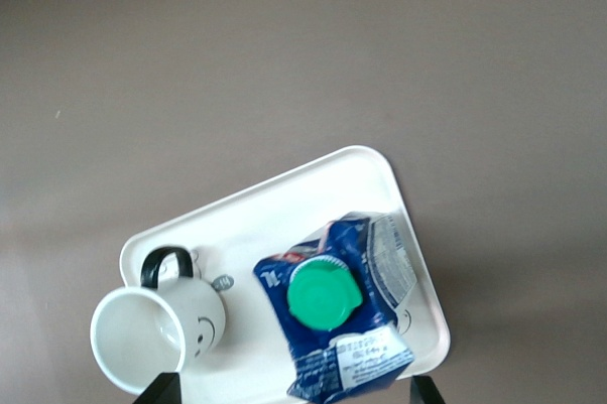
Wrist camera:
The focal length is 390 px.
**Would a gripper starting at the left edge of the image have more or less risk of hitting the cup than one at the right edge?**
more

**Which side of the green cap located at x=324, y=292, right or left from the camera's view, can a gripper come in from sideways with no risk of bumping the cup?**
right

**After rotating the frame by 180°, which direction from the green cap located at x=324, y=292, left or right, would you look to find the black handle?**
right

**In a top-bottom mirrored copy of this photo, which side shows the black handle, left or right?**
left

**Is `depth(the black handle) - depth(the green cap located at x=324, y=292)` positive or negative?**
positive

